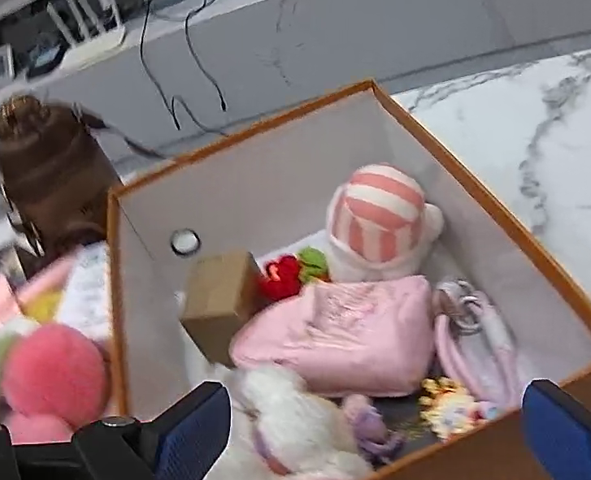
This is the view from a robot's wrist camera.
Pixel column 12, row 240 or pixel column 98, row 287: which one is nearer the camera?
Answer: Pixel column 98, row 287
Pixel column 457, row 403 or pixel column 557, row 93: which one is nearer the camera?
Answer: Pixel column 457, row 403
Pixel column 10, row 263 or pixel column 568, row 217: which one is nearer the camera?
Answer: Pixel column 568, row 217
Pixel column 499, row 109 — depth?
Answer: Roughly 0.563 m
